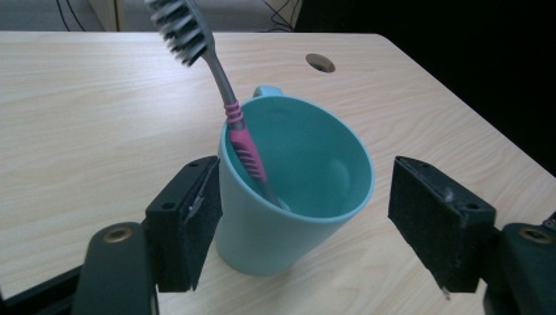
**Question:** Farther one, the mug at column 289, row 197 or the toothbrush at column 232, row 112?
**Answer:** mug

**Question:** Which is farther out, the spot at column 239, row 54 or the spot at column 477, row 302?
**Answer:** spot at column 239, row 54

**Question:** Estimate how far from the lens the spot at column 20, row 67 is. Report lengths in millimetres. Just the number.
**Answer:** 256

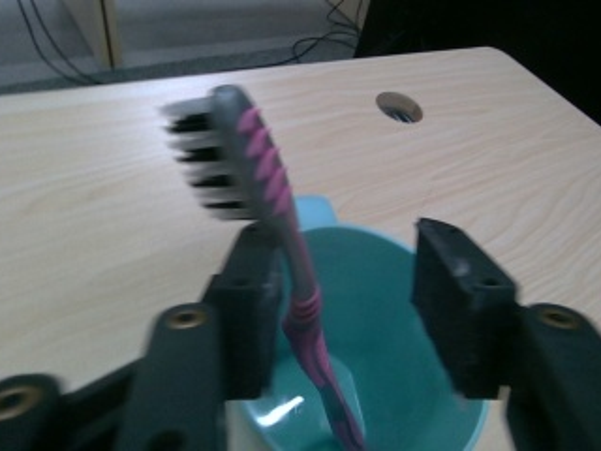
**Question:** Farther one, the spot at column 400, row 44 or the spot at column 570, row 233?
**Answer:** spot at column 400, row 44

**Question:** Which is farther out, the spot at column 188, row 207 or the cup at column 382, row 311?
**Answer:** spot at column 188, row 207

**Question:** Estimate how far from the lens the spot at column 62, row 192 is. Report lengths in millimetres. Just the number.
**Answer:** 257

